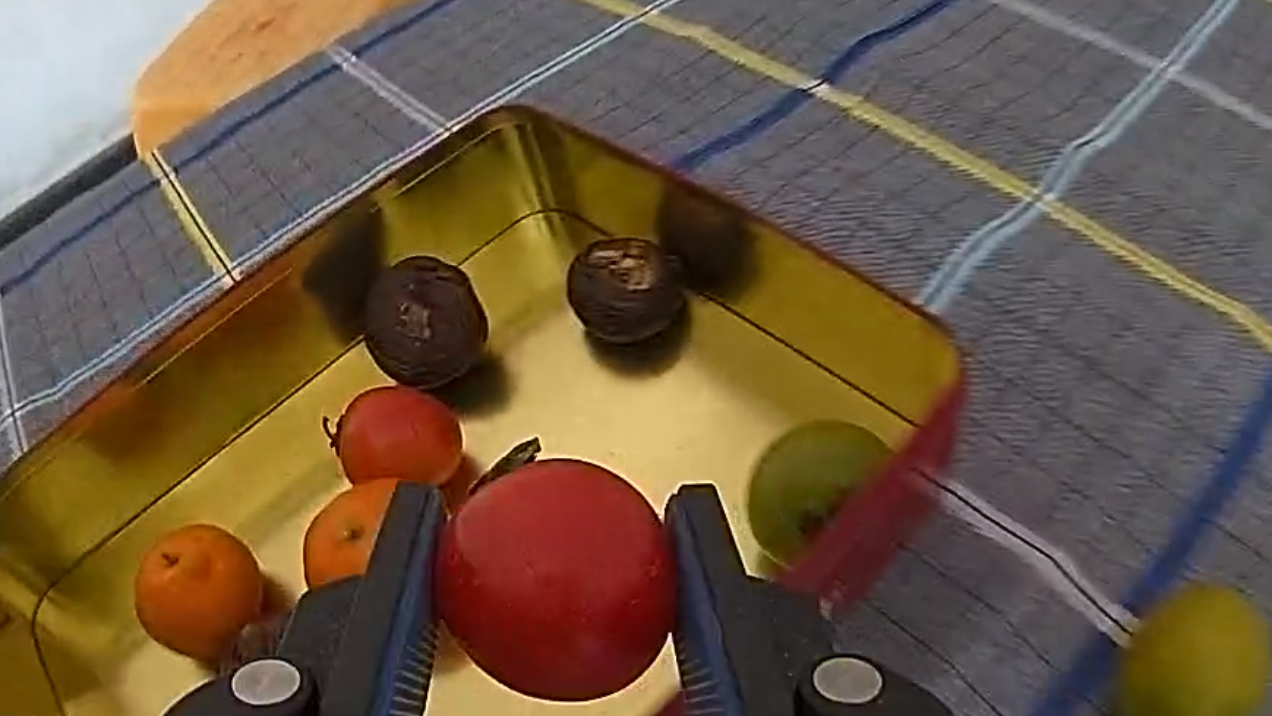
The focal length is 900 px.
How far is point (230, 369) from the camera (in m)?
0.267
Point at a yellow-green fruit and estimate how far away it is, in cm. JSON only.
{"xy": [1198, 664], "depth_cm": 13.4}
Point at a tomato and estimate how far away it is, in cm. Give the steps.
Position in the image: (555, 564)
Opposite edges: (477, 663), (643, 497)
Size in pixels = √((643 − 477)² + (663 − 497)²) = 235 px
Physical size ≈ 2.9 cm
Distance = focal length × physical size / size in pixels = 900 × 2.9 / 235 = 11.1 cm
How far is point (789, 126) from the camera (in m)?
0.322
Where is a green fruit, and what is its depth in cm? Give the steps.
Position in the image: (816, 464)
Opposite edges: (755, 534), (853, 425)
Size in pixels = √((853 − 755)² + (534 − 425)²) = 147 px
Physical size ≈ 3.3 cm
Distance = focal length × physical size / size in pixels = 900 × 3.3 / 147 = 20.2 cm
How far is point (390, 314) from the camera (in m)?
0.266
